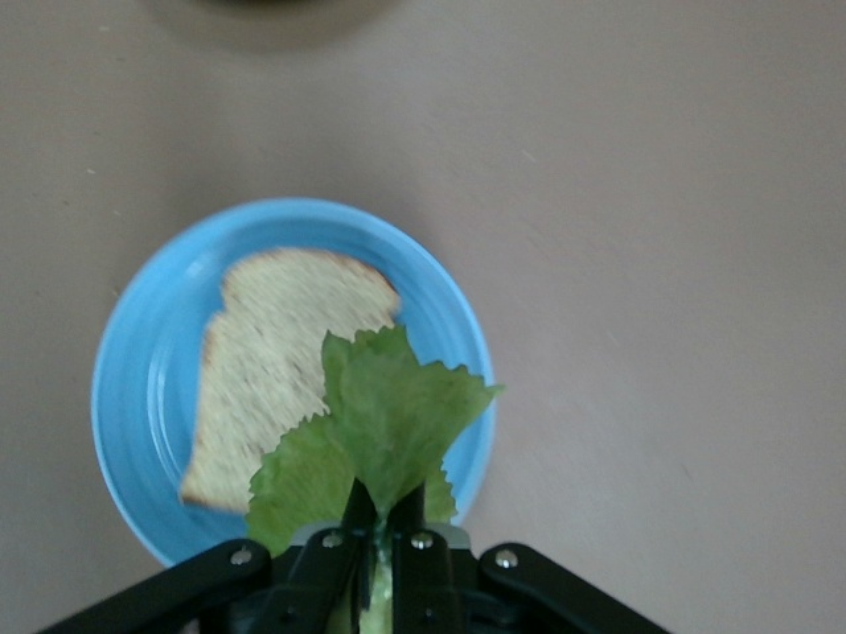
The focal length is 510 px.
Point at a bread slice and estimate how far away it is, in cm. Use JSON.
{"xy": [286, 296], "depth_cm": 24.5}
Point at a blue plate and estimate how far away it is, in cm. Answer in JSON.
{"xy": [148, 357], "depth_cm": 25.6}
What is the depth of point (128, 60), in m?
0.290
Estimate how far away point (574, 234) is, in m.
0.274
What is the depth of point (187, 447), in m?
0.262
